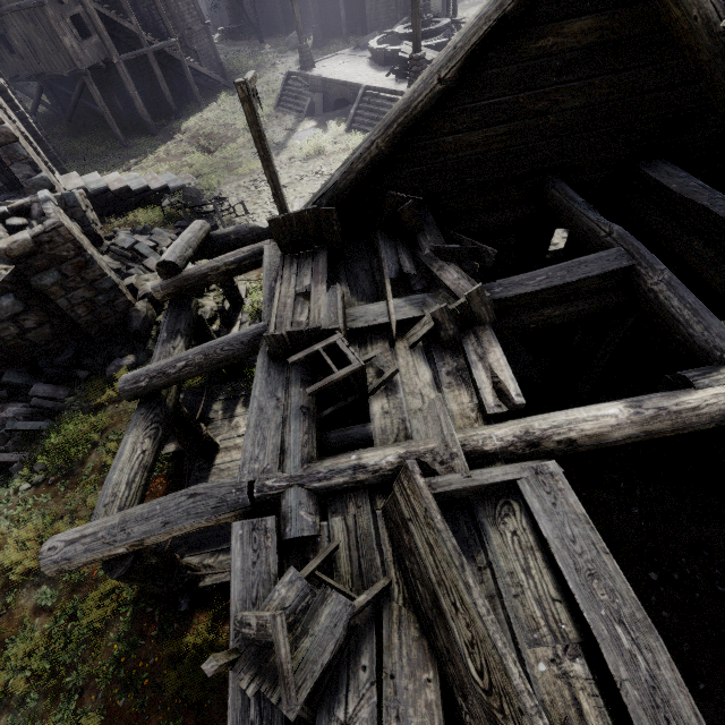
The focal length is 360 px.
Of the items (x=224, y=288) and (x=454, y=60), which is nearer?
(x=454, y=60)

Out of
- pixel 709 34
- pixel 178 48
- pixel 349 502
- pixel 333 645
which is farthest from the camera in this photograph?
pixel 178 48

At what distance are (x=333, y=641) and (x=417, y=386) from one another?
2.49 m

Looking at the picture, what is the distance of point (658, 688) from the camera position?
2.18m

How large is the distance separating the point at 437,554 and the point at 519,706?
81 centimetres

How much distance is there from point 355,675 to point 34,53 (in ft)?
109

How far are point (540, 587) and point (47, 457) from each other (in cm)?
943

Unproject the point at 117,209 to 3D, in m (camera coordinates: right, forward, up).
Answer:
(-10.85, 16.03, 6.79)

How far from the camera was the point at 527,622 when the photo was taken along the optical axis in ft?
8.37

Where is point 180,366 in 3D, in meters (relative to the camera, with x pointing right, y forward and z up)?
(-2.54, 5.07, -0.06)

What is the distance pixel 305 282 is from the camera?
5.18 meters

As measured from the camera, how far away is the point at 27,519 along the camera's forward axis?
265 inches

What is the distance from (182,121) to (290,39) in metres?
17.3

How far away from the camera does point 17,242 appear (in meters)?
7.50

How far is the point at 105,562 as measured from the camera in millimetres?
4516

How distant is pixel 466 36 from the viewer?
178 inches

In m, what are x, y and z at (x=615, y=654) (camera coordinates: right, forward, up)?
(1.61, 2.30, -1.85)

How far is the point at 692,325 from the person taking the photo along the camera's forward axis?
382cm

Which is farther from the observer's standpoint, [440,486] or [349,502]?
[349,502]

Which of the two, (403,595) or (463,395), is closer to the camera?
(403,595)

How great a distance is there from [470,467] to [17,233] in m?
10.1

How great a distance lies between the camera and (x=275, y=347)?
4230 mm

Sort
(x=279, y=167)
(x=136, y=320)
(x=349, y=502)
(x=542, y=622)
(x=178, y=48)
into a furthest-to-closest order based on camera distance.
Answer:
(x=178, y=48)
(x=279, y=167)
(x=136, y=320)
(x=349, y=502)
(x=542, y=622)
